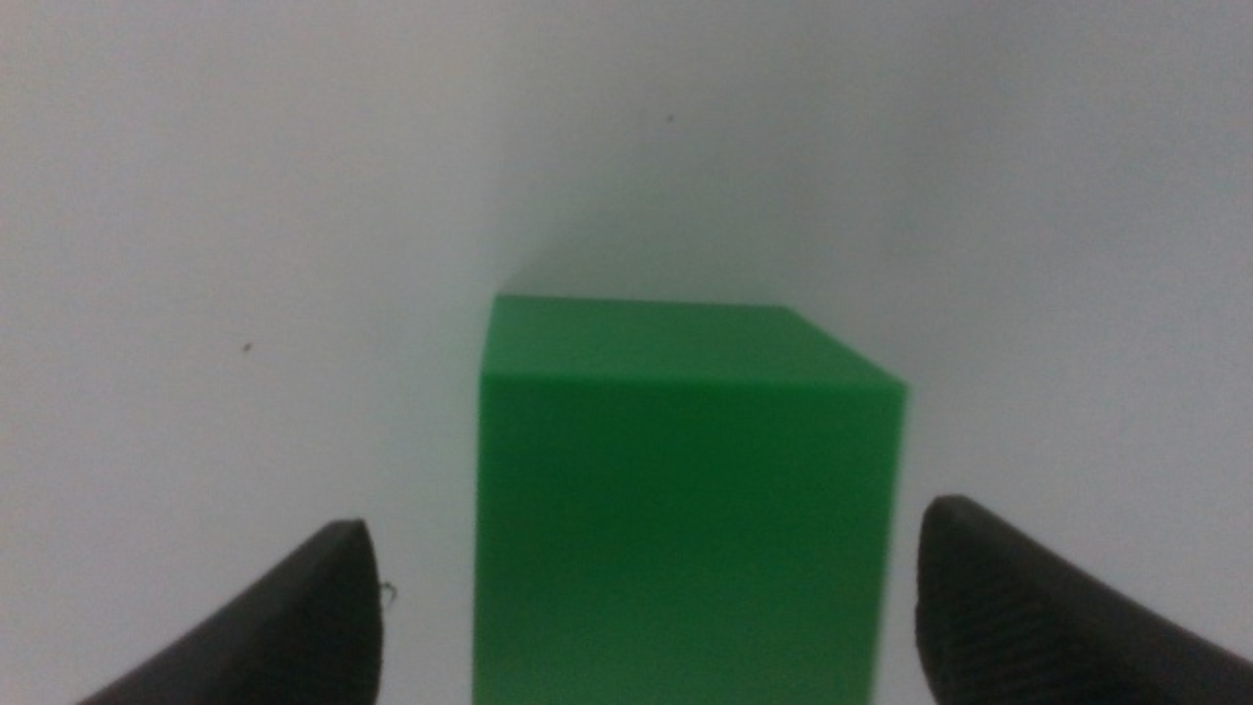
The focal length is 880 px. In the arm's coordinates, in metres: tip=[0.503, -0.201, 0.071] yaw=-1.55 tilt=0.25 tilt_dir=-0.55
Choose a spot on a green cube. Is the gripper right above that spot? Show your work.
Green cube: pixel (686, 500)
Where the gripper would land: (664, 569)
Offset right in the picture ~ 0.000 m
Offset up in the picture ~ 0.014 m
Picture right, in the arm's axes = (cos(yaw), sin(yaw)) = (cos(-1.55), sin(-1.55)) = (0.021, -1.000)
Picture up, in the arm's axes = (-sin(yaw), cos(yaw)) = (1.000, 0.021)
Move = offset right * picture right + offset up * picture up = 0.000 * (0.021, -1.000) + 0.014 * (1.000, 0.021) = (0.014, 0.000) m
New position = tip + move = (0.503, -0.201) + (0.014, 0.000) = (0.517, -0.201) m
Distance to move = sqrt(0.014**2 + 0.000**2) = 0.014 m
Lined up (within 0.02 m)? 0.014 < 0.02, so yes
